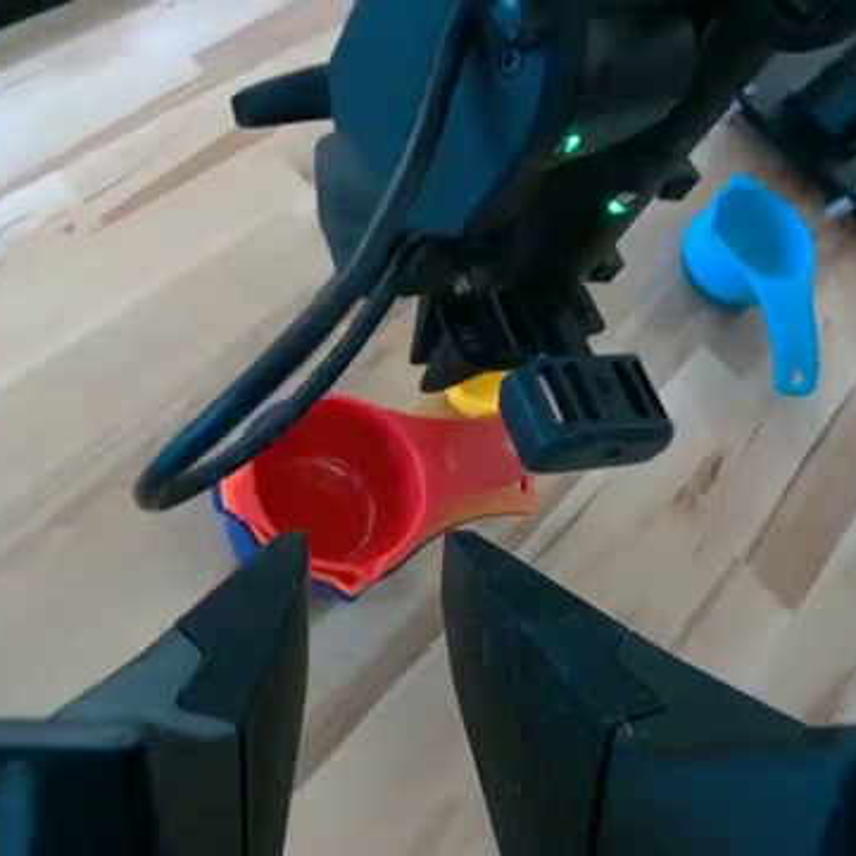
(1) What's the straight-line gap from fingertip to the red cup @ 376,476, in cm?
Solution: Approx. 21.9 cm.
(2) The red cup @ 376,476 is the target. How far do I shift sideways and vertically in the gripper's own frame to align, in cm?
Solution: Right by 1.5 cm, down by 7.3 cm.
